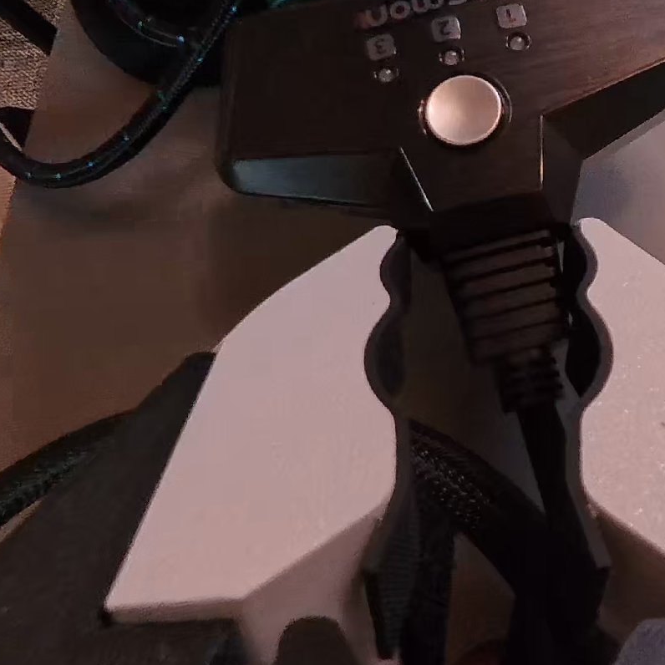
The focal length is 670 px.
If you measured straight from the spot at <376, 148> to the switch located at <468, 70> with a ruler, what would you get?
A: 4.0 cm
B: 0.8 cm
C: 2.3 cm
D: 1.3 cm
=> C
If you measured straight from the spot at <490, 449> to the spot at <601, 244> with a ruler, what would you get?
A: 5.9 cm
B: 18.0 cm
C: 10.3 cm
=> A
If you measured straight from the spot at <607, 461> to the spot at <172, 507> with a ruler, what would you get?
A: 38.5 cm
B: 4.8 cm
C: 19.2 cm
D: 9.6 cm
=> B
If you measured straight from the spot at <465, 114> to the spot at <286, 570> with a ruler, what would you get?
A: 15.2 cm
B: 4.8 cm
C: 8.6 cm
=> C
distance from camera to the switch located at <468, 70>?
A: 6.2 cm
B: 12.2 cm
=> B
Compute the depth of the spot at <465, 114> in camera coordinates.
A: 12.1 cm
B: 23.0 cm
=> A
